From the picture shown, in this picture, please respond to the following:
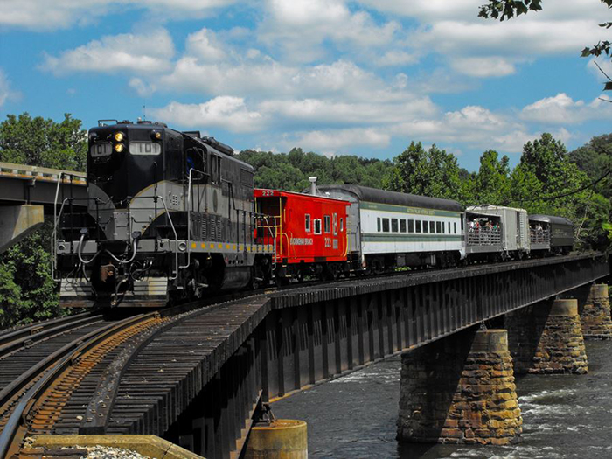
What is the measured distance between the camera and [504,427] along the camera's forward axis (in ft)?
124

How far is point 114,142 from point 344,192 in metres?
19.6

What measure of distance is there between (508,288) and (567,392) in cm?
1085

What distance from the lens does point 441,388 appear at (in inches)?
1542

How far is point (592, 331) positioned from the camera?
79938mm

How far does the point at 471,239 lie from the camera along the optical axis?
53.5 meters

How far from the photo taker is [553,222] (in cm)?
7394

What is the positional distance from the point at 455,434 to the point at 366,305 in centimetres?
1576

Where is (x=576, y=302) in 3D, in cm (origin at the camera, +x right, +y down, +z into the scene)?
(2047, 549, 6359)

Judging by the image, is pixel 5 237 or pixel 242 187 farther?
pixel 5 237

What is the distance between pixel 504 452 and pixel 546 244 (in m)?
37.5

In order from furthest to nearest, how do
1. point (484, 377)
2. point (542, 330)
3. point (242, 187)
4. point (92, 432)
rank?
point (542, 330), point (484, 377), point (242, 187), point (92, 432)

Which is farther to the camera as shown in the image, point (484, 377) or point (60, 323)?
point (484, 377)

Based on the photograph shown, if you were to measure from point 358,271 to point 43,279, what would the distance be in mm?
33833

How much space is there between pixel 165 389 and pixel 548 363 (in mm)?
55341

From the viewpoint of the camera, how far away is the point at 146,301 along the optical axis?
17359 millimetres

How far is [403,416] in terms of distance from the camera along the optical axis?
39000 millimetres

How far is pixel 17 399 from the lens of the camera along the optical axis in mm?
9109

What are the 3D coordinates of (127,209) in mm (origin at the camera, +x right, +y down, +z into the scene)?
(-4001, -450, 18812)

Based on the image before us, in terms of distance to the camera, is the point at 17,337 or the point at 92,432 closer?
the point at 92,432

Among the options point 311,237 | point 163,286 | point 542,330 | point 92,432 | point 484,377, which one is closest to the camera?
point 92,432

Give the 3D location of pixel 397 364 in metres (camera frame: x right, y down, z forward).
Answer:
(7.01, 10.33, 64.50)

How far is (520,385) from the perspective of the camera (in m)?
55.2
